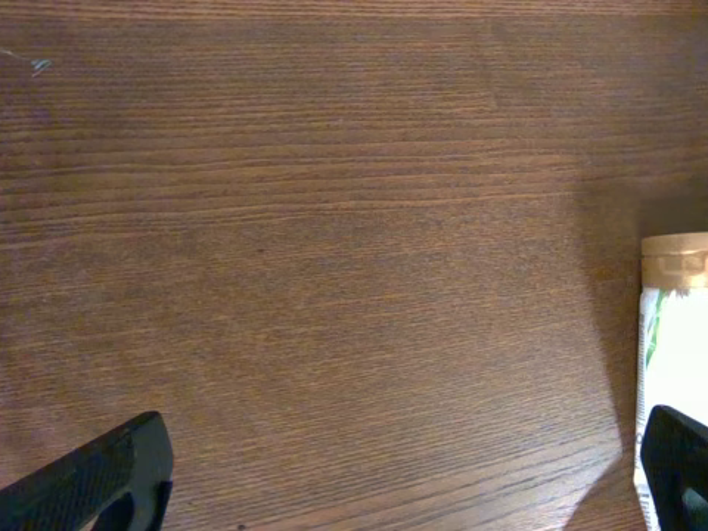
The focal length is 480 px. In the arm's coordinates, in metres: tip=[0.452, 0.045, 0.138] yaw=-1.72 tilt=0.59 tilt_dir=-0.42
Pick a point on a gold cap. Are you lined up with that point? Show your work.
Gold cap: at (692, 261)
Where the gripper would land: (353, 364)
Gap right in the picture ≈ 0.164 m
Gap up in the picture ≈ 0.053 m
Picture right, in the arm's axes = (cos(yaw), sin(yaw)) = (cos(-1.72), sin(-1.72)) = (-0.149, -0.989)
Picture up, in the arm's axes = (-sin(yaw), cos(yaw)) = (0.989, -0.149)
Move = gap right × picture right + gap up × picture up = 0.164 × (-0.149, -0.989) + 0.053 × (0.989, -0.149) = (0.028, -0.170) m
New position = tip + move = (0.452, 0.045) + (0.028, -0.170) = (0.480, -0.125) m
Distance to move = √(0.028² + (-0.170)²) = 0.172 m
Lined up (within 0.02 m)? 0.172 ≥ 0.02, so no
